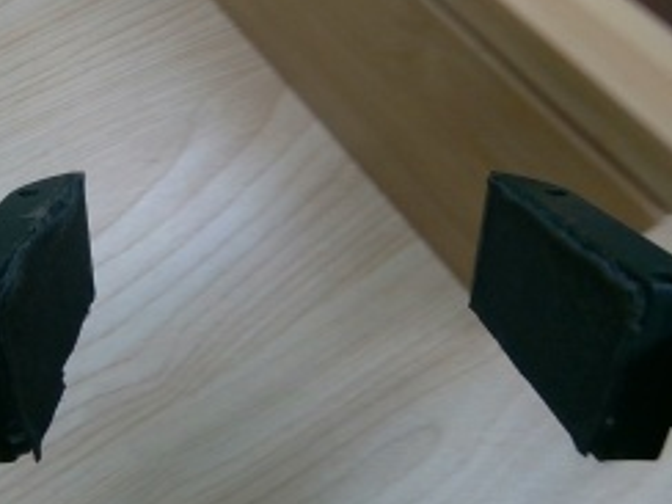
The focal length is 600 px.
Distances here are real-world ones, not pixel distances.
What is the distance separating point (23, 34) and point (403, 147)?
150 millimetres

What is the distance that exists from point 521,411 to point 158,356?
0.107 meters

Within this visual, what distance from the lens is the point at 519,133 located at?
146 millimetres

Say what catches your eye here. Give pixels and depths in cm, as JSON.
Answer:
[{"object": "wooden box", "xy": [472, 78], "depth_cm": 14.7}, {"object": "table", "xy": [210, 353], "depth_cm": 17.4}]

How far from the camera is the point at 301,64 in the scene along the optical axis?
20.5 centimetres

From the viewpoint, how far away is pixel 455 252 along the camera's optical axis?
7.54 inches

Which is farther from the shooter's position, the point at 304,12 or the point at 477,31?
the point at 304,12

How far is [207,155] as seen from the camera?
20.2 cm

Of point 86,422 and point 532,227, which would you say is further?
point 86,422

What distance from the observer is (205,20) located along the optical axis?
0.743 feet

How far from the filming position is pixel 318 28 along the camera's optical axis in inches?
7.32

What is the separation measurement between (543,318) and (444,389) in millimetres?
96

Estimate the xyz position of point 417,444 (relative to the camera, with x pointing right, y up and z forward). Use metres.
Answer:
(0.022, -0.054, 0.176)

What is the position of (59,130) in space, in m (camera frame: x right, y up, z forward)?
(-0.096, 0.042, 0.195)

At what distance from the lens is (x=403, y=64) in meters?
0.163

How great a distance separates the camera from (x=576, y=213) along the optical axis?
3.66 inches

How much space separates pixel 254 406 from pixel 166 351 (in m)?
0.030

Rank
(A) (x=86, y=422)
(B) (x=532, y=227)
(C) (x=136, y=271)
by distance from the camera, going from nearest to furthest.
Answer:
(B) (x=532, y=227) → (A) (x=86, y=422) → (C) (x=136, y=271)
